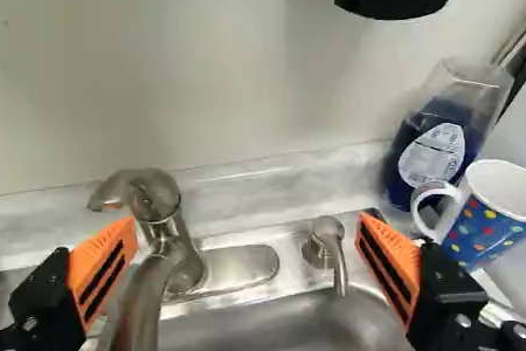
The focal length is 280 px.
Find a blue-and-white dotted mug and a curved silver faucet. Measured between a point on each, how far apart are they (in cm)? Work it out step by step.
Blue-and-white dotted mug: at (488, 231), depth ≈ 29.8 cm
Curved silver faucet: at (140, 332), depth ≈ 15.4 cm
Gap across the image ≈ 32.2 cm
Depth gap = 29.8 - 15.4 = 14.4 cm
Straight-line distance = √(gap across the image² + depth gap²) = √(32.2² + 14.4²) = 35.3 cm
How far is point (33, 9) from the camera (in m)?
0.228
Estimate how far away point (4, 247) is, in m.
0.379
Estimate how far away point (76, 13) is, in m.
0.237
